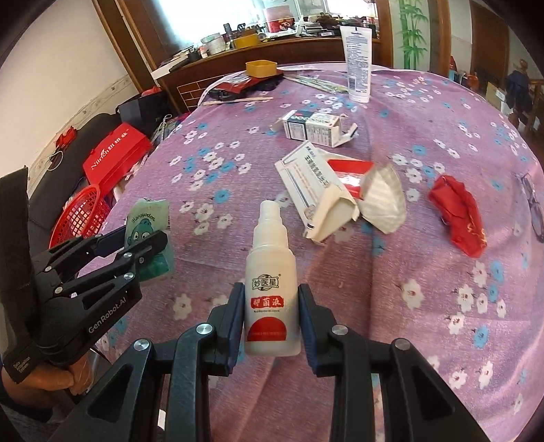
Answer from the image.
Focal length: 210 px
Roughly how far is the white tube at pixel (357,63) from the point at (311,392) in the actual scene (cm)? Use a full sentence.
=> The distance of the white tube at pixel (357,63) from the point at (311,392) is about 46.8 cm.
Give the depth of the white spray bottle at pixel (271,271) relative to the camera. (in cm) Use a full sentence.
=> Looking through the camera, the white spray bottle at pixel (271,271) is about 10.9 cm away.
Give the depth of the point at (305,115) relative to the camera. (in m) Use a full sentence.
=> The point at (305,115) appears at a camera distance of 0.276 m.
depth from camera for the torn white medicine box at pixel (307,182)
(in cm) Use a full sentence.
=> The range from the camera to the torn white medicine box at pixel (307,182) is 20.6 cm.
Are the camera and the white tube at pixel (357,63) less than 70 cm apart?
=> yes
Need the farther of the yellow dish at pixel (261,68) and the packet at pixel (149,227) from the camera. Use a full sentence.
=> Comparing the yellow dish at pixel (261,68) with the packet at pixel (149,227), the object at greater depth is the yellow dish.
